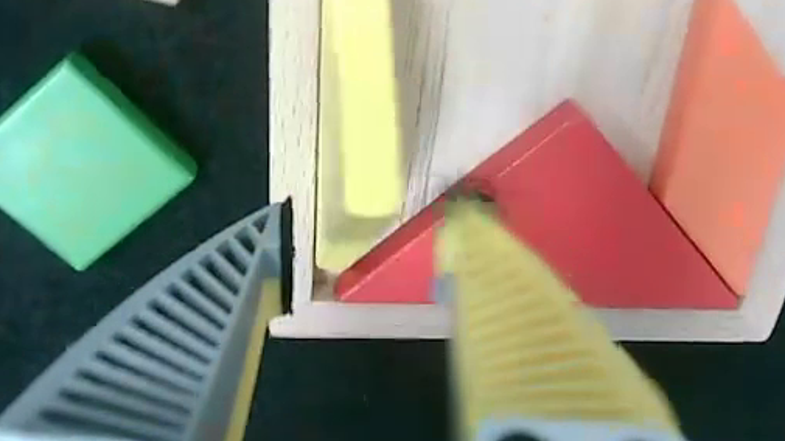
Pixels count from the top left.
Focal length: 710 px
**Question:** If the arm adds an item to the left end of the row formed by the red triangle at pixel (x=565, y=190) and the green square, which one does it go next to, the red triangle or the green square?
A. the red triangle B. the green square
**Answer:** B. the green square

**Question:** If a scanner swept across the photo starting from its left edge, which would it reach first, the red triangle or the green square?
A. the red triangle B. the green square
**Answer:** B. the green square

